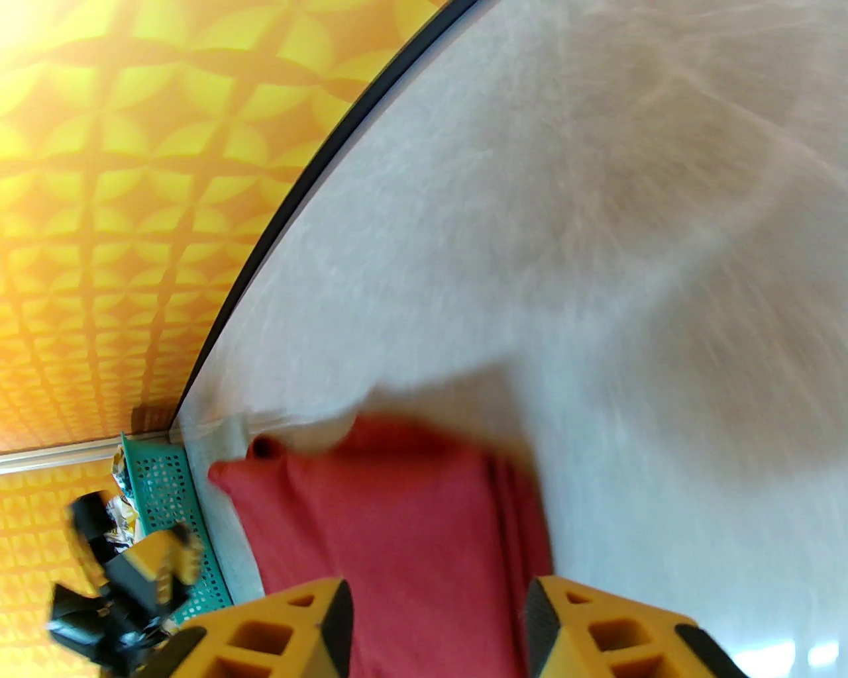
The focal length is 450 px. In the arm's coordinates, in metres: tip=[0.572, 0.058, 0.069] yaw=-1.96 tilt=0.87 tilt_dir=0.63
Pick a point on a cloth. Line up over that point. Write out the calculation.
Cloth: at (434, 530)
Where the gripper would land: (569, 501)
Gap right in the picture ≈ -0.046 m
Gap up in the picture ≈ -0.018 m
Picture right, in the arm's axes = (cos(yaw), sin(yaw)) = (cos(-1.96), sin(-1.96)) = (-0.379, -0.925)
Picture up, in the arm's axes = (-sin(yaw), cos(yaw)) = (0.925, -0.379)
Move = gap right * picture right + gap up * picture up = -0.046 * (-0.379, -0.925) + (-0.018) * (0.925, -0.379) = (0.001, 0.049) m
Target = tip + move = (0.572, 0.058) + (0.001, 0.049) = (0.573, 0.107) m
Length of the move = sqrt(0.001^2 + 0.049^2) = 0.049 m
Lined up to begin with (within 0.02 m)? 0.049 >= 0.02, so no
